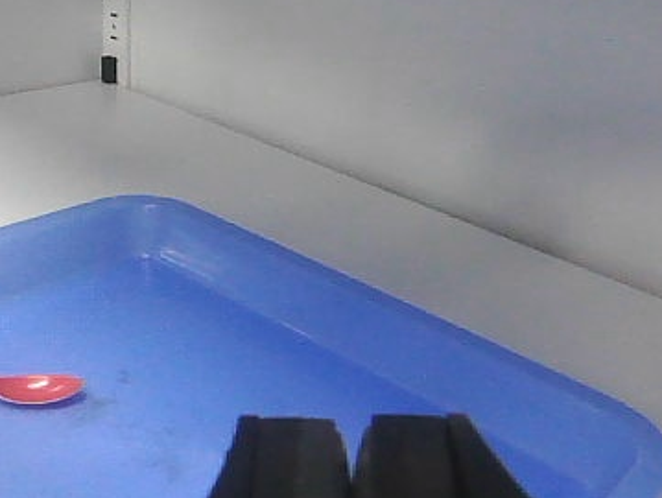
[request] Is point <153, 331> or point <474, 111> the nearer one?
[reply] point <153, 331>
[request] Could you estimate how far point <165, 296> is from the camera (centimeters)?
[reply] 47.6 cm
[request] Which of these two is further from the camera: point <587, 104>, point <275, 56>?
[reply] point <275, 56>
[request] Check whether point <511, 434> lies at a greater depth than point <235, 469>.
[reply] yes
[request] Report the point-to-point distance between point <235, 469> and point <275, 56>. Measure in centimeters.
[reply] 62.1 cm
[request] Distance from point <153, 331> to point <511, 434> (centimeters)?
[reply] 17.6 cm
